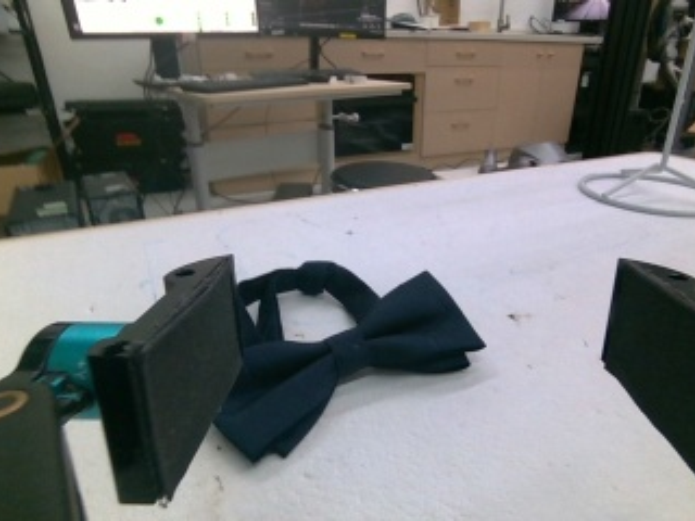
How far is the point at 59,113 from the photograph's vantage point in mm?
2428

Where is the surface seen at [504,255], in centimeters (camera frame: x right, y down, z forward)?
(11.1, -0.4, 32.6)

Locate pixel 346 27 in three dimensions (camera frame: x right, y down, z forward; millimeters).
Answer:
(-2, -916, 1847)

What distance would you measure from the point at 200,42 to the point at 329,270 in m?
2.325

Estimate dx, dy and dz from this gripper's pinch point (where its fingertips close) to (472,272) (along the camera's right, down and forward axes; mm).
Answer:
(65, 0, 188)

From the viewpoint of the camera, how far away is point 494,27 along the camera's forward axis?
10.321 ft

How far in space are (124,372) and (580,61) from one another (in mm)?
3785

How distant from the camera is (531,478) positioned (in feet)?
0.516

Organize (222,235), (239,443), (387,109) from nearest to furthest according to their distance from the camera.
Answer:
(239,443) → (222,235) → (387,109)

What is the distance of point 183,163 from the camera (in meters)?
2.532

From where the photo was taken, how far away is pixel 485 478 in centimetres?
15.8

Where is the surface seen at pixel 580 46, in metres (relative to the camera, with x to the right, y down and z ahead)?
(1.604, -1.471, 3.128)

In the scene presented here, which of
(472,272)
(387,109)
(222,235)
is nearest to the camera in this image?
(472,272)

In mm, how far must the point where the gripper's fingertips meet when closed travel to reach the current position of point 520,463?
93

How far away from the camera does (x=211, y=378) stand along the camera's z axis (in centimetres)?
8.7

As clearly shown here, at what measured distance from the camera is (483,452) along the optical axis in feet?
0.552

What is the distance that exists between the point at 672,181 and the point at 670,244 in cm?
19.8

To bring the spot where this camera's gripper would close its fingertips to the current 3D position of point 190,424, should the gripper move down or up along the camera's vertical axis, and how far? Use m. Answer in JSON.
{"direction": "down", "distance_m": 0.020}

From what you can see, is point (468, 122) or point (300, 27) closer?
point (300, 27)

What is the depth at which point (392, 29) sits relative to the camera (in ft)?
8.825

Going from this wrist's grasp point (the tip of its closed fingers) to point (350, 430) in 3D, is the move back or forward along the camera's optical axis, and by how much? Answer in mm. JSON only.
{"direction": "forward", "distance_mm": 67}

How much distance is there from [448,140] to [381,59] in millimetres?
686

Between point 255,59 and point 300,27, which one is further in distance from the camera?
point 255,59

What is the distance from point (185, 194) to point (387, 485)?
265.1 centimetres

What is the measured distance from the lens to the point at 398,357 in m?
0.203

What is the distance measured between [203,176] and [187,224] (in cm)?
144.5
